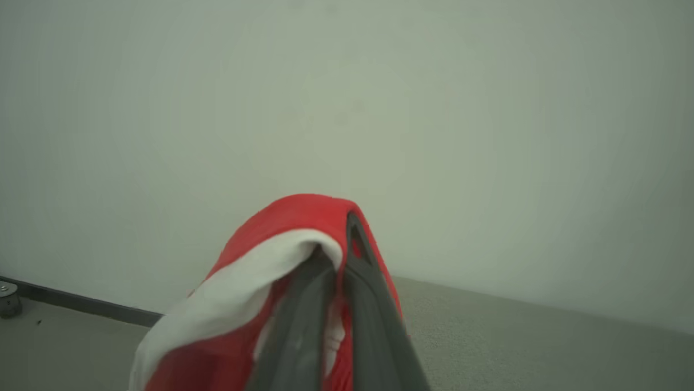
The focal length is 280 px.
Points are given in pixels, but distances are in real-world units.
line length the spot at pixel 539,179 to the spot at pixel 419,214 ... 0.227 m
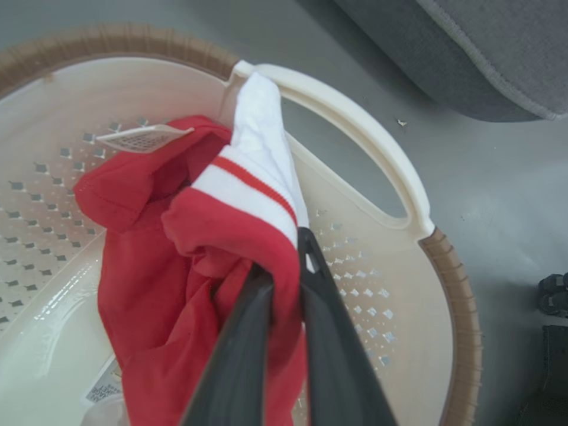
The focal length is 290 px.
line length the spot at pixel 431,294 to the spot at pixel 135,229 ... 0.169 m
